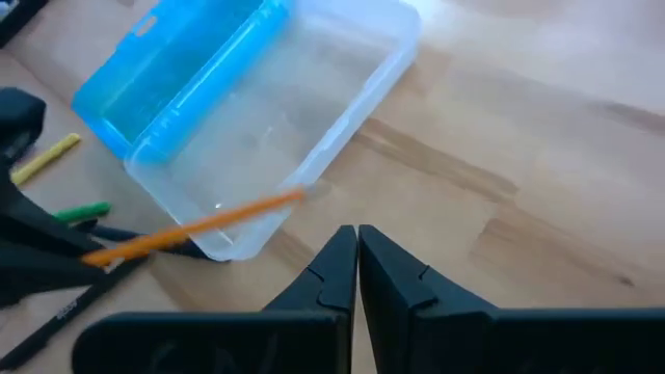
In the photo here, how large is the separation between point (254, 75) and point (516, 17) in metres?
0.214

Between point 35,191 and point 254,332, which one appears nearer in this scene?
point 254,332

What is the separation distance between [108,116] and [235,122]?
15.0 centimetres

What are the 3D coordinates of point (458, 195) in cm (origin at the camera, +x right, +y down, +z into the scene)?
(7.8, 0.6, 20.6)

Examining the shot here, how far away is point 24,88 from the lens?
1.404 ft

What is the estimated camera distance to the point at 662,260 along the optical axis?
0.162 metres

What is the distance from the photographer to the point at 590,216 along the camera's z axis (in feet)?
0.589

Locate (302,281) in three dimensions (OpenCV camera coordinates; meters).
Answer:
(-0.006, 0.019, 0.069)

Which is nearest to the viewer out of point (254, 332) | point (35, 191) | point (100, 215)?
point (254, 332)

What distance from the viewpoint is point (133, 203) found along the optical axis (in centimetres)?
28.5

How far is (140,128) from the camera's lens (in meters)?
0.314

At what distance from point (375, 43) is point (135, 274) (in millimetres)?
262

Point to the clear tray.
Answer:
(311, 114)

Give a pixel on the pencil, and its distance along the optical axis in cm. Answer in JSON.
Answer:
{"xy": [197, 225], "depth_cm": 17.8}

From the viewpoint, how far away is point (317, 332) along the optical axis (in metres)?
0.033

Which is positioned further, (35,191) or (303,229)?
(35,191)

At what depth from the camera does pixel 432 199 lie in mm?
210

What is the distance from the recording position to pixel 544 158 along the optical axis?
7.85 inches

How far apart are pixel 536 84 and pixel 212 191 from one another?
242mm
